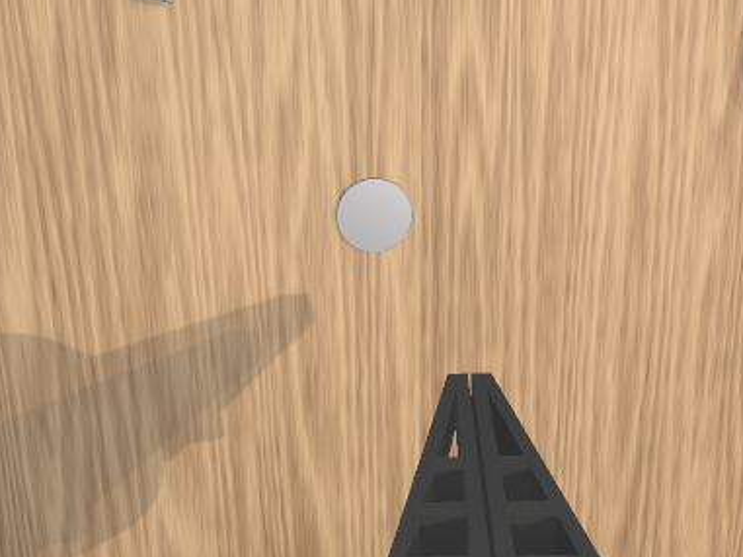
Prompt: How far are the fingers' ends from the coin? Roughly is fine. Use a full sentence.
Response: The straight-line distance between the gripper tips and the coin is 8 cm.

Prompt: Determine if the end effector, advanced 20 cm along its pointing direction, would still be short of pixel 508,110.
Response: Nope

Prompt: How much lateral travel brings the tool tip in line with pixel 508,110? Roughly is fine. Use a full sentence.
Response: To line the gripper up with pixel 508,110, it needs to move 2 cm right.

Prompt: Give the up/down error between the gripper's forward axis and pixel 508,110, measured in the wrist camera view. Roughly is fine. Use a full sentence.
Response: In the gripper's frame, pixel 508,110 sits relative to its pointing line, up or down, at 4 cm up.

